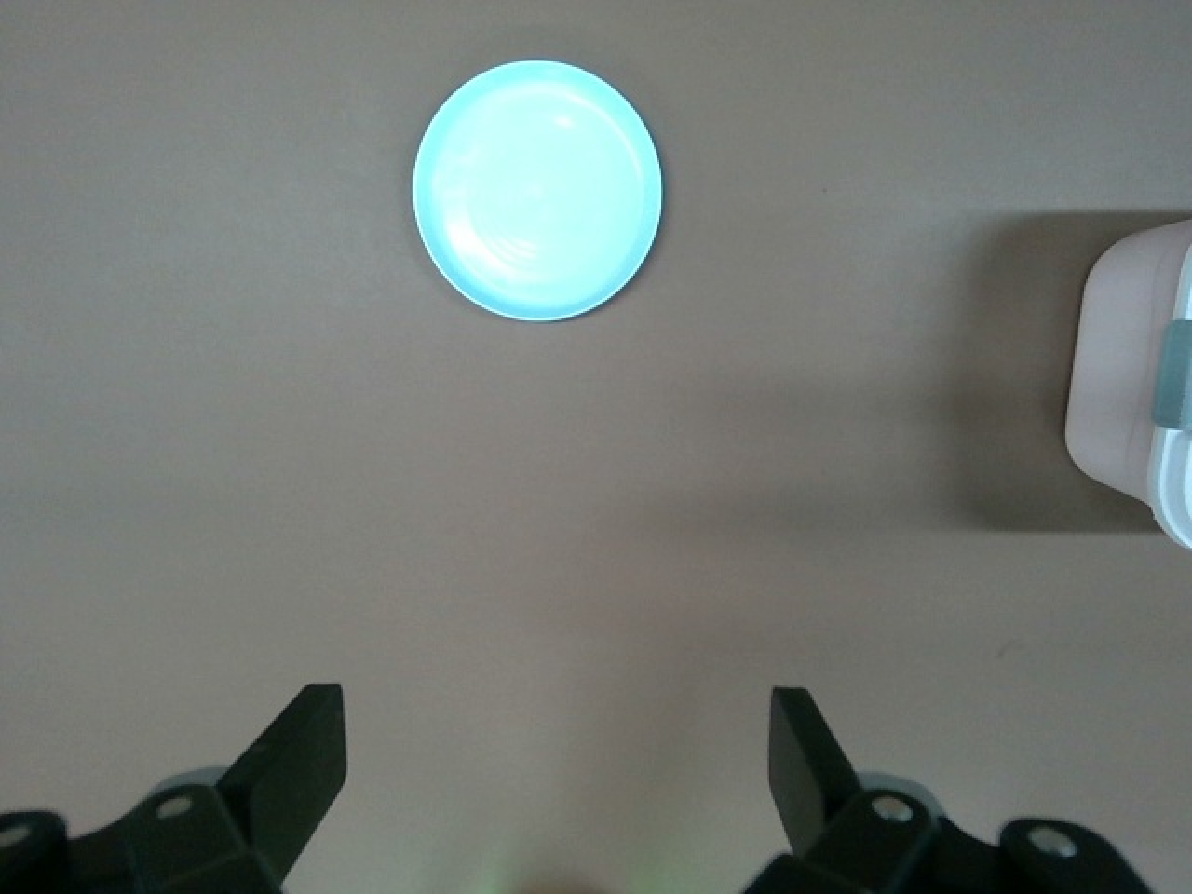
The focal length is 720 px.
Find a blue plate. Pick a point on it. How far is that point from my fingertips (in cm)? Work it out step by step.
Where the fingertips would meet: pixel (556, 728), depth ≈ 16.4 cm
Blue plate: pixel (535, 168), depth ≈ 54.6 cm
Forward = object depth - fingertip depth = 54.6 - 16.4 = 38.2 cm
Right of the fingertips ≈ -4.0 cm
Down from the fingertips ≈ -28.0 cm
Distance = √(forward² + right² + down²) = √(38.2² + (-4.0)² + (-28.0)²) = 47.5 cm
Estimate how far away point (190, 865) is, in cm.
8.9
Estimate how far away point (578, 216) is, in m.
0.55
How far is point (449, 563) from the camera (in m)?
0.61
